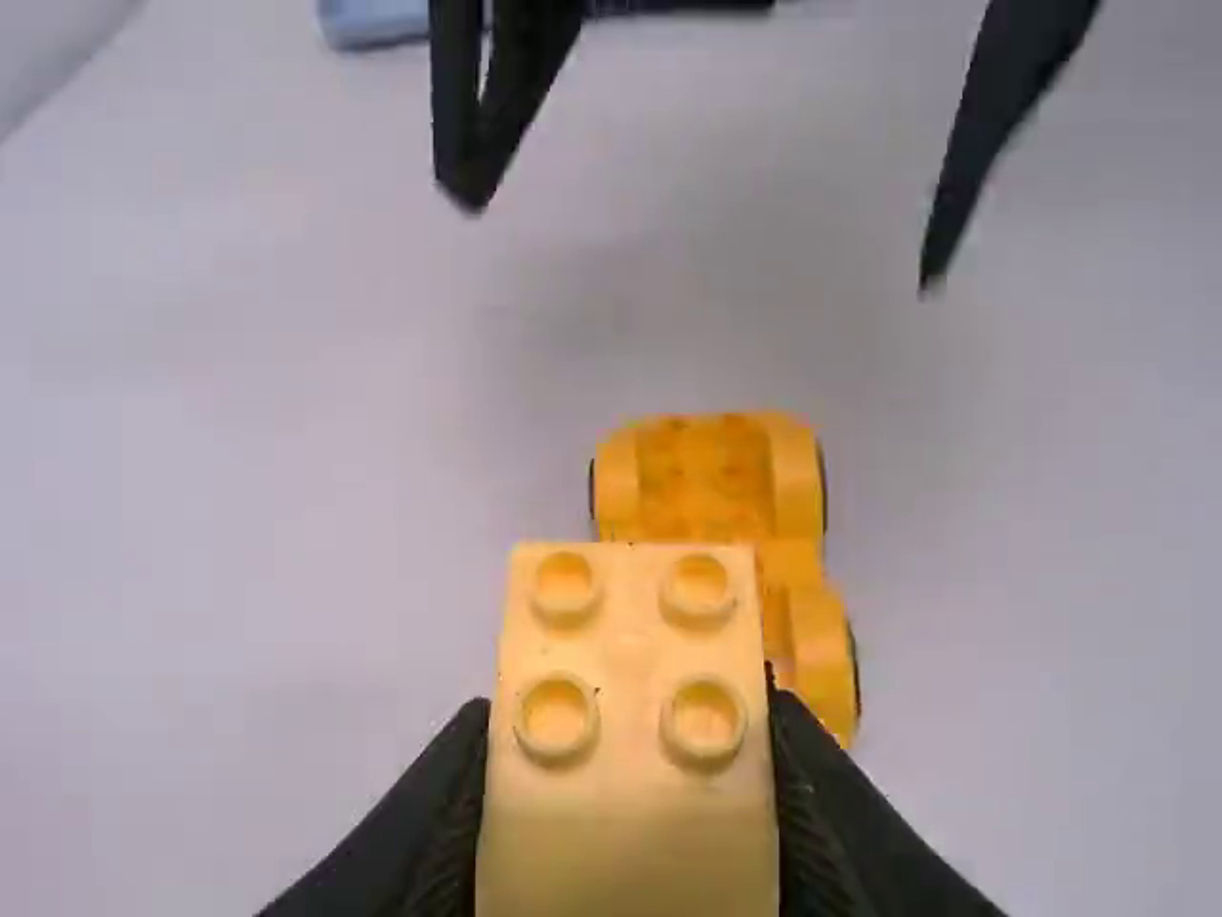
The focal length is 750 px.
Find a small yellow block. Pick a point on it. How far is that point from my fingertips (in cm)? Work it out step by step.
Where the fingertips would meet: at (631, 736), depth ≈ 9.5 cm
Small yellow block: at (631, 803), depth ≈ 7.9 cm
Ahead = object depth - fingertip depth = 7.9 - 9.5 = -1.6 cm
Right of the fingertips ≈ 0.0 cm
Down from the fingertips ≈ 0.1 cm
Total distance = sqrt(ahead^2 + right^2 + down^2) = sqrt((-1.6)^2 + 0.0^2 + 0.1^2) = 1.6 cm
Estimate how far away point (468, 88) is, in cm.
14.5
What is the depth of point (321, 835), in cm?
17.3
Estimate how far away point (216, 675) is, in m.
0.202
